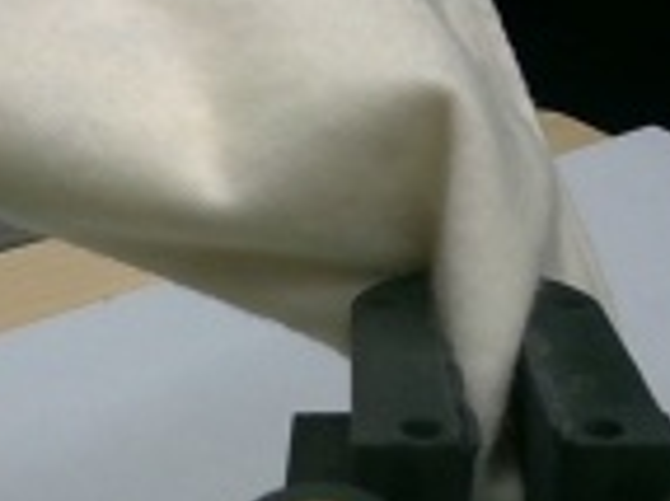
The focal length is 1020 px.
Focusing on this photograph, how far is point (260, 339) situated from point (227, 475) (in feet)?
0.287

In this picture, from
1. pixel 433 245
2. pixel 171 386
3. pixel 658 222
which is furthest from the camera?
pixel 658 222

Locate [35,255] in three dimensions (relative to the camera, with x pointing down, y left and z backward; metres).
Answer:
(0.003, 0.156, -0.541)

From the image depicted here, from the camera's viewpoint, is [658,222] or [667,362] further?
[658,222]

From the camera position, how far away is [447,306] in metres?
0.099

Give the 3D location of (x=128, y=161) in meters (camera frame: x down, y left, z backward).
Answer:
(-0.009, 0.020, -0.102)

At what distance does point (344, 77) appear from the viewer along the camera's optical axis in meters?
0.101

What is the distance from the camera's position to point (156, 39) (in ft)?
0.358

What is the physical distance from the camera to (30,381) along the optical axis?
0.418 m

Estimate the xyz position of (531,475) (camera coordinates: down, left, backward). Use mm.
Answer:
(20, -17, -88)

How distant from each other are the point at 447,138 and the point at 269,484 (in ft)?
0.955

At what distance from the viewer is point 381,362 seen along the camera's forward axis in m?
0.089

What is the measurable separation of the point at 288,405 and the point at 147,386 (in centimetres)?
5.8

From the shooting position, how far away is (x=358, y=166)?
102 millimetres

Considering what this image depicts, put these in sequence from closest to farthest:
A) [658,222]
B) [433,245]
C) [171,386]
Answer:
1. [433,245]
2. [171,386]
3. [658,222]

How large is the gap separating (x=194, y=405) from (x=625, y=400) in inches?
13.45

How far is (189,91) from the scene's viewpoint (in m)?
0.107

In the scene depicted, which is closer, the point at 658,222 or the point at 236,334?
the point at 236,334

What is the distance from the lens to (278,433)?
0.399 m

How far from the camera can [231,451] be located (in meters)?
0.387

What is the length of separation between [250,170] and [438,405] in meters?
0.034
